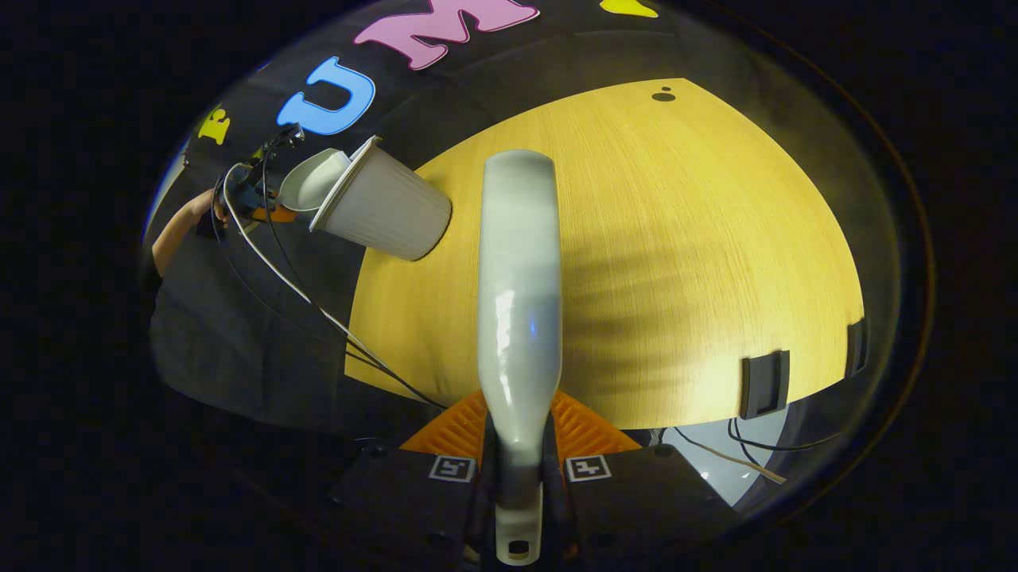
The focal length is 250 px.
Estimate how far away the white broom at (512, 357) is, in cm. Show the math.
Real span ≈ 3.4 cm
Edges: (477, 357), (561, 357)
Apparent span = 561 - 477 = 84 px
Depth = focal length * real span / apparent span = 250 * 3.4 / 84 = 10.1 cm
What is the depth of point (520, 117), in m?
0.532
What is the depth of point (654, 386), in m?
0.232
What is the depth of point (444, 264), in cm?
49.1
